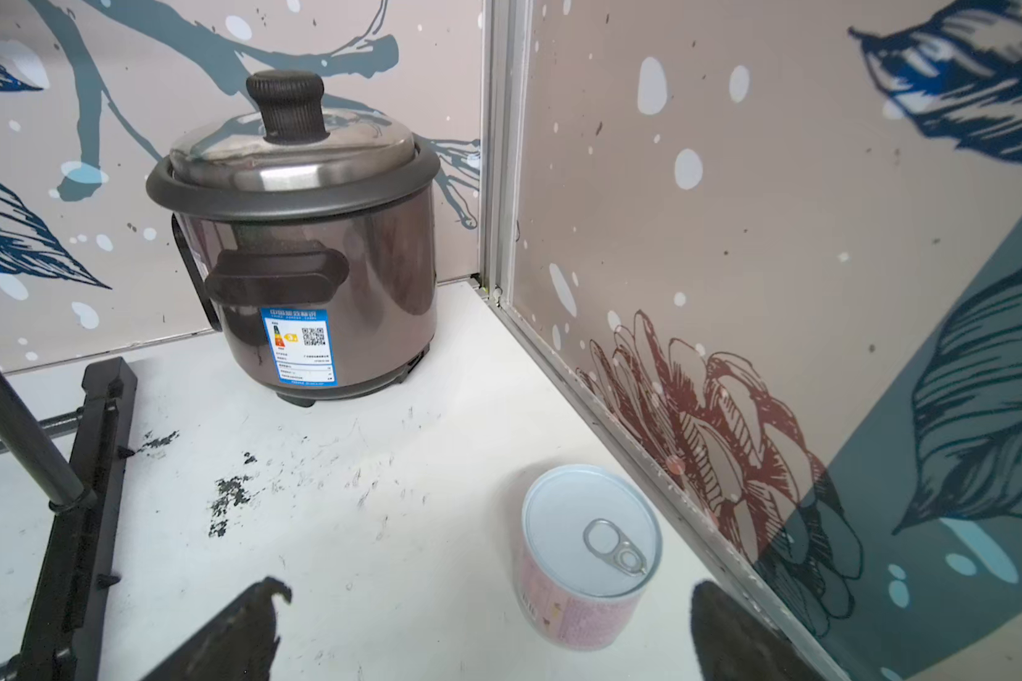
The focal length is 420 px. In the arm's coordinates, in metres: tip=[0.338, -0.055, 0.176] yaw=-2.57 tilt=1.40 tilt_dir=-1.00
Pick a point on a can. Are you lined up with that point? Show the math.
Can: pixel (590, 551)
Spot straight below the gripper: below the image
Error right in the image ≈ 0.057 m
Error up in the image ≈ 0.075 m
Image right, in the arm's axes = (cos(yaw), sin(yaw)) = (cos(-2.57), sin(-2.57)) = (-0.841, -0.541)
Image up, in the arm's axes = (-sin(yaw), cos(yaw)) = (0.541, -0.841)
Move = error right × image right + error up × image up = 0.057 × (-0.841, -0.541) + 0.075 × (0.541, -0.841) = (-0.007, -0.094) m
Target = tip + move = (0.338, -0.055) + (-0.007, -0.094) = (0.331, -0.149) m
Length of the move = √((-0.007)² + (-0.094)²) = 0.094 m
Lined up (within 0.02 m)? 0.094 ≥ 0.02, so no
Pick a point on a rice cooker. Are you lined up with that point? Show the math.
Rice cooker: pixel (305, 275)
Spot straight below the gripper: below the image
Error right in the image ≈ -0.115 m
Error up in the image ≈ 0.195 m
Image right, in the arm's axes = (cos(yaw), sin(yaw)) = (cos(-2.57), sin(-2.57)) = (-0.841, -0.541)
Image up, in the arm's axes = (-sin(yaw), cos(yaw)) = (0.541, -0.841)
Move = error right × image right + error up × image up = -0.115 × (-0.841, -0.541) + 0.195 × (0.541, -0.841) = (0.202, -0.102) m
Target = tip + move = (0.338, -0.055) + (0.202, -0.102) = (0.540, -0.157) m
Length of the move = √(0.202² + (-0.102)²) = 0.226 m
Lined up (within 0.02 m)? 0.226 ≥ 0.02, so no
